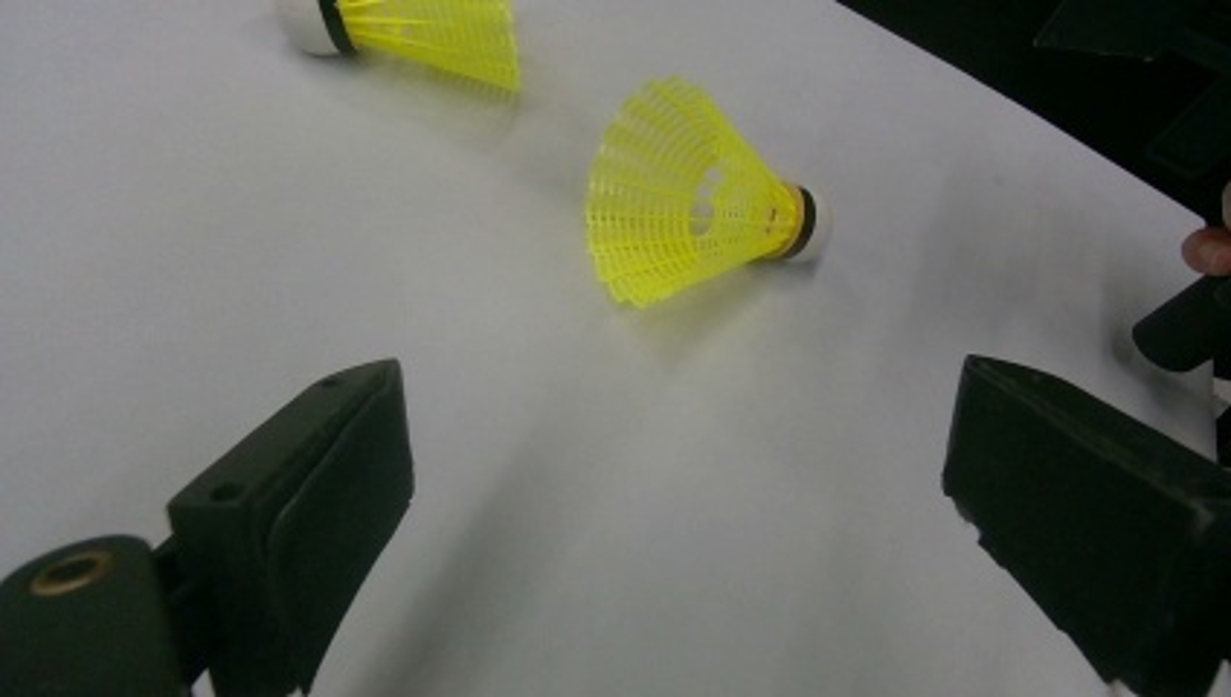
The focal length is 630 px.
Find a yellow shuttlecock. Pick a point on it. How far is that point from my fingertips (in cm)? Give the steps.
Where the fingertips would meet: at (670, 390), depth ≈ 11.4 cm
Yellow shuttlecock: at (695, 210), depth ≈ 21.1 cm
Ahead = object depth − fingertip depth = 21.1 − 11.4 = 9.7 cm
Right of the fingertips ≈ 1.7 cm
Down from the fingertips ≈ -5.4 cm
Straight-line distance = √(ahead² + right² + down²) = √(9.7² + 1.7² + (-5.4)²) = 11.2 cm
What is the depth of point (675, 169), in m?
0.202
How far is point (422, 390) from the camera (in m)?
0.167
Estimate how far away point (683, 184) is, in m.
0.205
